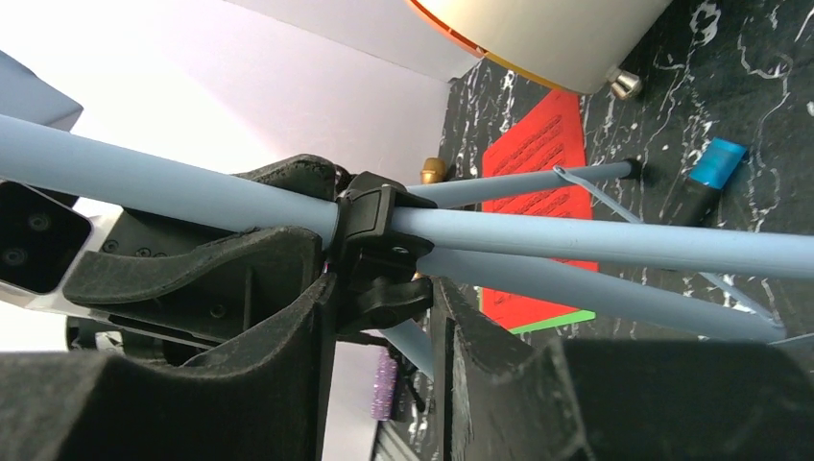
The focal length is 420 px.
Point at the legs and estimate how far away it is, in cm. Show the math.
Position in the image: (614, 293)
Edge pixels: (598, 312), (607, 276)
Size in the image = √((607 - 598)² + (312 - 276)²) = 37 px
Real size ≈ 1.7 cm
Distance = focal length · real size / size in the image = 420 · 1.7 / 37 = 19.3 cm
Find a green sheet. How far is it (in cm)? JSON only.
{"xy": [549, 321], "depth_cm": 44.9}
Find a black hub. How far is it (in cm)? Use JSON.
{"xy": [373, 230], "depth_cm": 13.0}
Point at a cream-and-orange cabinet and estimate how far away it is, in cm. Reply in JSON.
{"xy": [537, 38], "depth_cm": 32.6}
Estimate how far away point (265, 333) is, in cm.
9.1
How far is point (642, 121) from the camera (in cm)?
39.2
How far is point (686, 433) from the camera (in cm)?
3.0
